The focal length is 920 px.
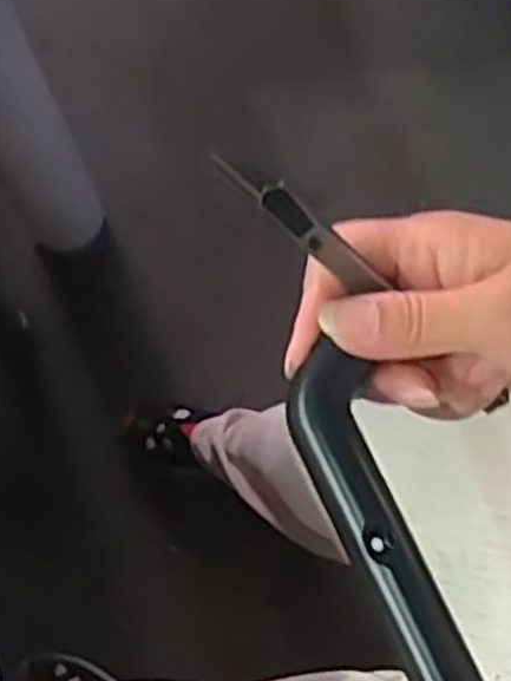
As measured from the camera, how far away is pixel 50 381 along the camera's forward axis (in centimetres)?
119.7

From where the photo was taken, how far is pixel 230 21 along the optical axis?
1.461 m

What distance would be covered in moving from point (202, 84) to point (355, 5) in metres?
0.271

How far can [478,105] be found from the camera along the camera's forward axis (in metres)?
1.399

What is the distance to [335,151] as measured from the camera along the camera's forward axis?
4.608 ft

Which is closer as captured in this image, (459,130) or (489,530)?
(489,530)

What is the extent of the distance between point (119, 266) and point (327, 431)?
3.383 ft

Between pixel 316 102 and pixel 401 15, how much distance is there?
21.7 cm

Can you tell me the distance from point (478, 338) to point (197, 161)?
1.141 meters

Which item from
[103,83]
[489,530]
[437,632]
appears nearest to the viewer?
[437,632]

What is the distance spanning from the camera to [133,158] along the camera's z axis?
4.510ft

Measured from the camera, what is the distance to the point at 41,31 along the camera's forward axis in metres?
1.345

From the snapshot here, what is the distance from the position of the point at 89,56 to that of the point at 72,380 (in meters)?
0.478

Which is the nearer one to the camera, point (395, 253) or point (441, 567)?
point (395, 253)

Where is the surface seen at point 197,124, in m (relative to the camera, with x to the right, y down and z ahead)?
(-0.084, -0.315, 1.428)

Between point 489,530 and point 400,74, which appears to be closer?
point 489,530

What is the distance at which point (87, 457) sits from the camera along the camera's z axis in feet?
3.750

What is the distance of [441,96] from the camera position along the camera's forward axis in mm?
1400

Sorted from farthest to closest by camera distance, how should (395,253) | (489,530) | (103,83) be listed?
(103,83), (489,530), (395,253)

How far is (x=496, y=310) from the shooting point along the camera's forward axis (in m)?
0.289

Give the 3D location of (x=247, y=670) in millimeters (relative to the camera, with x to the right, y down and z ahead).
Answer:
(-11, 416, 1115)

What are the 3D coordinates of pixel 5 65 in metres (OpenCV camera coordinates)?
(-0.266, -0.288, 1.047)

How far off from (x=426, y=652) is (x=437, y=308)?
111 mm
